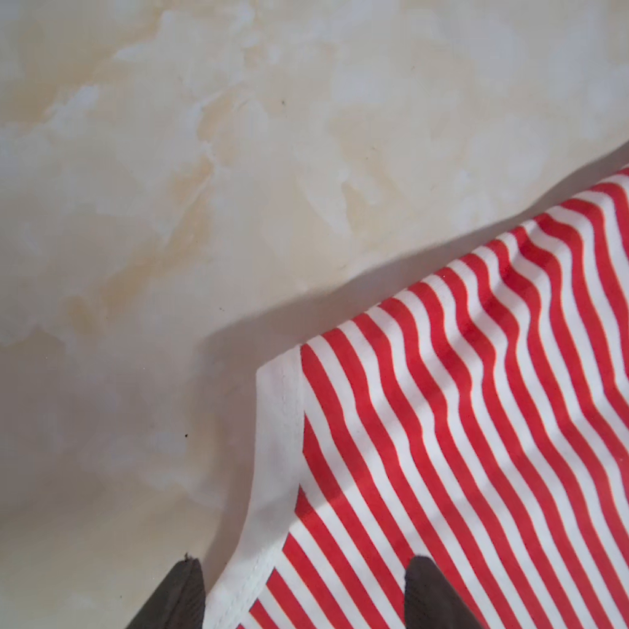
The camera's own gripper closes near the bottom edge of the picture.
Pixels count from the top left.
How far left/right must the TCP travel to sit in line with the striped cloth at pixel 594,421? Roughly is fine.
right 0.10 meters

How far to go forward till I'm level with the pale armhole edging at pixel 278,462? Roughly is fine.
0.04 meters

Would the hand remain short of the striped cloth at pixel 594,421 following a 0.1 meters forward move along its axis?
no

